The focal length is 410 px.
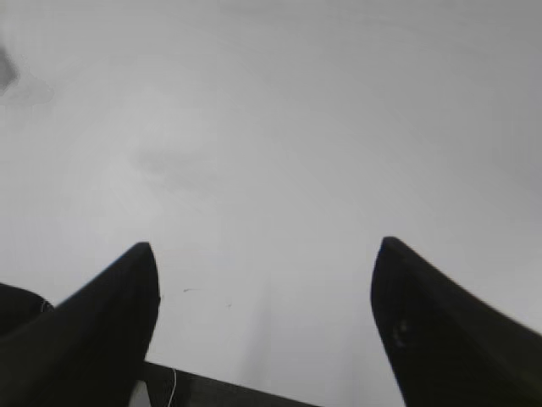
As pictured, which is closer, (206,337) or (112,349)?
(112,349)

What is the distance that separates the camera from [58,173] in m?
0.302

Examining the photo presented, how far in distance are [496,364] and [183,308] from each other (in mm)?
254

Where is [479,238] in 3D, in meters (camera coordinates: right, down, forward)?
(0.162, 0.040, 0.328)

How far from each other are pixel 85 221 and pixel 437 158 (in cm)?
27.3

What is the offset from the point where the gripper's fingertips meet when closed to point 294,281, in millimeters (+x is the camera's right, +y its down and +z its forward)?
(17, 43, 183)

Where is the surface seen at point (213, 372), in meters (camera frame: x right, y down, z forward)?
(-0.040, 0.125, 0.284)

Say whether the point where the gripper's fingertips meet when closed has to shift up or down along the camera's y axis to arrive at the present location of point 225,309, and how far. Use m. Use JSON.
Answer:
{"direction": "down", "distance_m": 0.060}

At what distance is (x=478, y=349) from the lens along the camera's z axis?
0.069 meters

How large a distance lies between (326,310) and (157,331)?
0.119 m

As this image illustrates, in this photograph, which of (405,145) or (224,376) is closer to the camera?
(224,376)

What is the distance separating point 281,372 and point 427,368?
0.221 meters

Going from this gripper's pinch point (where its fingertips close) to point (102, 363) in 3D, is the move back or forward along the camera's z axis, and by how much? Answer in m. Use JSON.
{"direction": "back", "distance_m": 0.038}

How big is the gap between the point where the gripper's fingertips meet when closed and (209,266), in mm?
187

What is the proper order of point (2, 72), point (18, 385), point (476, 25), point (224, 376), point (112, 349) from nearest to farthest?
point (18, 385) → point (112, 349) → point (224, 376) → point (2, 72) → point (476, 25)

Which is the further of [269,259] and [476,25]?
[476,25]

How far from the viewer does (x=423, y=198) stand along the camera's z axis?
330mm

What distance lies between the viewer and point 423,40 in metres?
0.359

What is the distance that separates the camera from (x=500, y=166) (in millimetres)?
343

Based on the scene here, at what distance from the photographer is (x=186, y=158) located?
0.315 m

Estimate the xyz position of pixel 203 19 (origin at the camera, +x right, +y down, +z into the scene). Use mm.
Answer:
(-56, -136, 339)

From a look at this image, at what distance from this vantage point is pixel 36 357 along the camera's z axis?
67mm

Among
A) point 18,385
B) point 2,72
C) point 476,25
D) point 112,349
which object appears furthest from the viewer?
point 476,25

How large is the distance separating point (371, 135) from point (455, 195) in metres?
0.082

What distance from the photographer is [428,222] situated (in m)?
0.326

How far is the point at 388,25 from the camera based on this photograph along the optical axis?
358 millimetres

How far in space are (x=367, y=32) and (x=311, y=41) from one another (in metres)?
0.050
